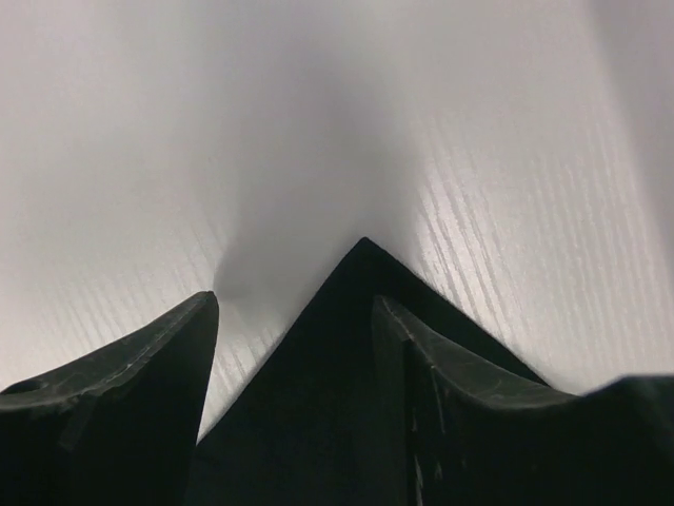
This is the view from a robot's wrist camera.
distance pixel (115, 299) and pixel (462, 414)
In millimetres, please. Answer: ~134 millimetres.
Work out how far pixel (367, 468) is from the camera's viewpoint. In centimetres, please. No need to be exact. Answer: ~17 centimetres.
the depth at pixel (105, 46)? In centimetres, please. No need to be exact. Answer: ~13 centimetres.
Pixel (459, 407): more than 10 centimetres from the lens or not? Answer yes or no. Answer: No.
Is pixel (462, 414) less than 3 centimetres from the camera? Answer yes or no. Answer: No.
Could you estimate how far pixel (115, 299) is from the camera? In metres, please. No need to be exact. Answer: ~0.16 metres.
